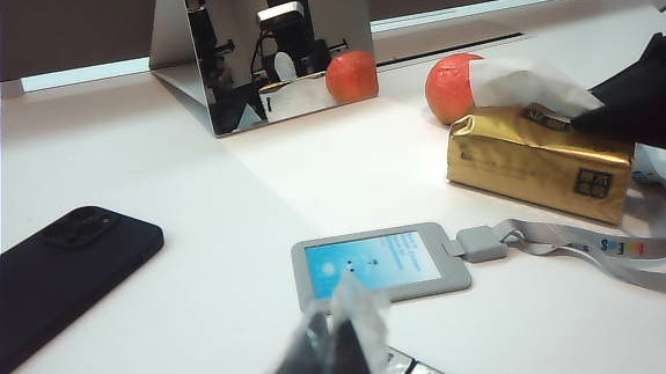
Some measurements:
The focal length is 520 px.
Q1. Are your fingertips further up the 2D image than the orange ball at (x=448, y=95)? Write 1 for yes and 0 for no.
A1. 0

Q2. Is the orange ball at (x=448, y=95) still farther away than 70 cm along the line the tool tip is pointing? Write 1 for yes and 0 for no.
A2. 0

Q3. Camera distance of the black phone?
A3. 33.2 cm

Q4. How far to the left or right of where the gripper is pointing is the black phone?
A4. left 18.5 cm

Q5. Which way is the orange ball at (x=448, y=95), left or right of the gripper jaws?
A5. right

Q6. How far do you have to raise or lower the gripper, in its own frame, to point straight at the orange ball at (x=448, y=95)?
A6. down 14.3 cm

